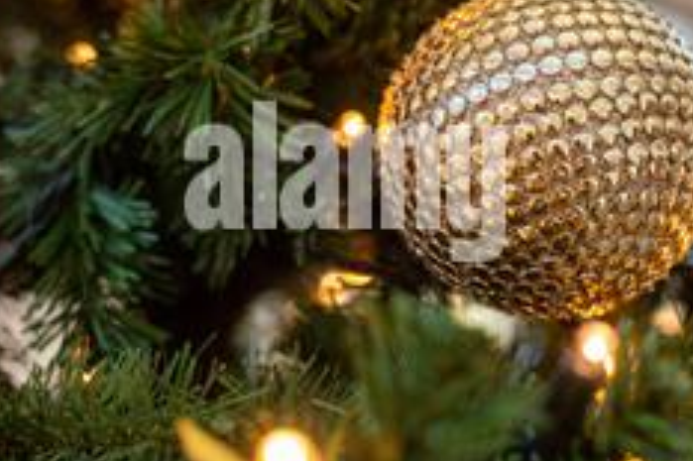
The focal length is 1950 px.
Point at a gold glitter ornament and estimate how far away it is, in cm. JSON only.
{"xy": [563, 147], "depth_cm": 44.7}
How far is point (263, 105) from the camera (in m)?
0.500
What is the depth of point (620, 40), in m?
0.456
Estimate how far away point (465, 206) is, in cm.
45.5
